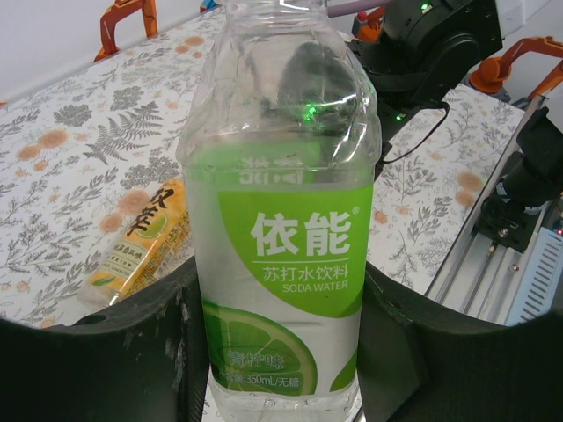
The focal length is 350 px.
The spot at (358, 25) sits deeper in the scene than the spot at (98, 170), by 327 millimetres.
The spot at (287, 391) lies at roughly 112 millimetres from the camera.
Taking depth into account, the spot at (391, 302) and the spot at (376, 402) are 32 millimetres apart.
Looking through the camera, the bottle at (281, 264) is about 92 millimetres away.
